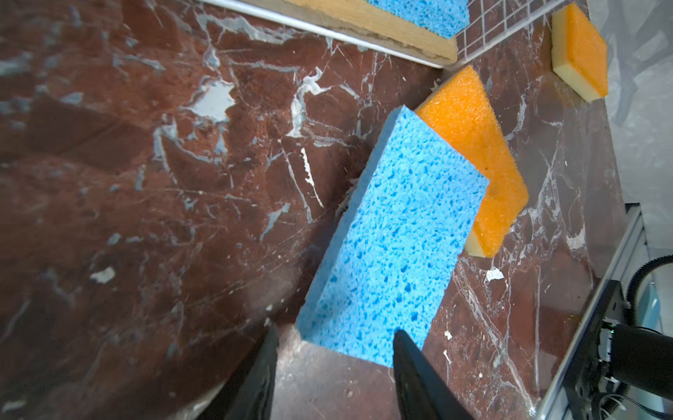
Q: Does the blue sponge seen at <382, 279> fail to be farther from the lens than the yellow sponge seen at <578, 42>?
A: Yes.
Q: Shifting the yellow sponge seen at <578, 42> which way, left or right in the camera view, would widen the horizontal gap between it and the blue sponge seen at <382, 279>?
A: Right.
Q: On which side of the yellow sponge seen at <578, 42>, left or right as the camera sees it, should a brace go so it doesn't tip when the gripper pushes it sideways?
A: Right.
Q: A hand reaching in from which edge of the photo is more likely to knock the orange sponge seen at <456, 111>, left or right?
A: Right.
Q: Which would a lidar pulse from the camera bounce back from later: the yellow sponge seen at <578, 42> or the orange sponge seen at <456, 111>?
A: The yellow sponge.
